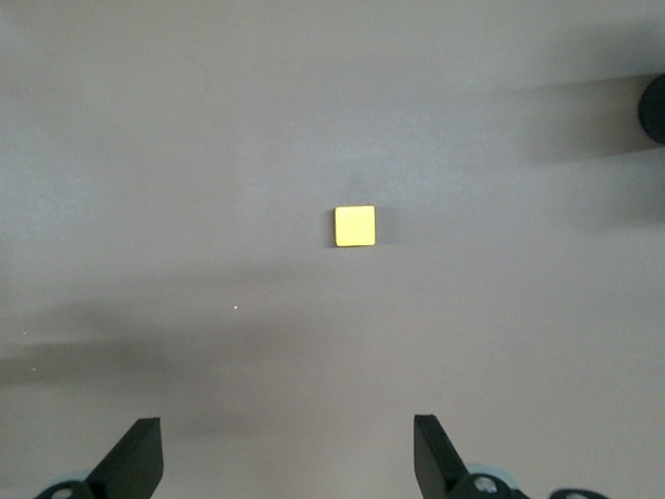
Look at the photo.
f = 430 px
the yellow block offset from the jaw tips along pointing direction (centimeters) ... 40.2
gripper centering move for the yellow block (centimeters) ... right by 6.3; up by 7.4
